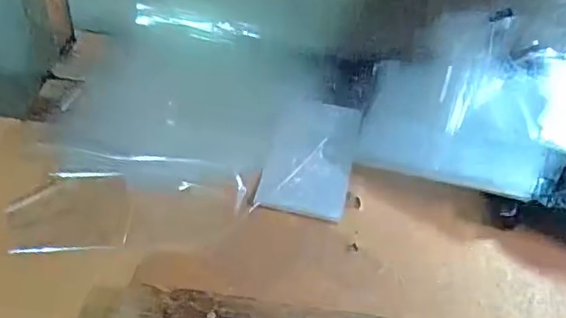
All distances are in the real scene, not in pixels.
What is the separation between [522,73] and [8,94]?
3.352 ft

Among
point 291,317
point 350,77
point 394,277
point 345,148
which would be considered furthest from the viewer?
point 350,77

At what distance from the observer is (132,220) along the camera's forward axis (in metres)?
0.64

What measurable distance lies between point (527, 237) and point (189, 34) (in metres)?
0.57

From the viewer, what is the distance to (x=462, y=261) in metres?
0.61

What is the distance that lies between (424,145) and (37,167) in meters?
0.53

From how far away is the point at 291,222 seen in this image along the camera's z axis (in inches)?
25.73

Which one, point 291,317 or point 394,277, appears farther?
point 394,277

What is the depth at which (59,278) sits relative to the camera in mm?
781

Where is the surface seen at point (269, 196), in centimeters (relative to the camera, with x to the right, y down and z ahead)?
(-1.7, 4.8, 65.9)

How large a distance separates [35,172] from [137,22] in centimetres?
27.0

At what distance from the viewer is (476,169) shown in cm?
63.0

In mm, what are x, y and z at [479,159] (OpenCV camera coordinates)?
(242, 0, 636)

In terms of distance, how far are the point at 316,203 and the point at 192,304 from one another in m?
0.20

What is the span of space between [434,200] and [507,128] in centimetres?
13.4

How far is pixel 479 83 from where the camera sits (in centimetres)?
73.0

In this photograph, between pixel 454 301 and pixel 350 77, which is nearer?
pixel 454 301

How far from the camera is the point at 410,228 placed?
639mm

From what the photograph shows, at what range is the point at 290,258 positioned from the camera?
0.63 m

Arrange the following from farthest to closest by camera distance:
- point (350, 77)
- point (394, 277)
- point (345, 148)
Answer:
1. point (350, 77)
2. point (345, 148)
3. point (394, 277)

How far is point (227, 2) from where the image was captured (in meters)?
0.81

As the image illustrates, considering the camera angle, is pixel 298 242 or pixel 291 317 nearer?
pixel 291 317

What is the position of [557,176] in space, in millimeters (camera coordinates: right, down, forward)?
(341, 22, 634)
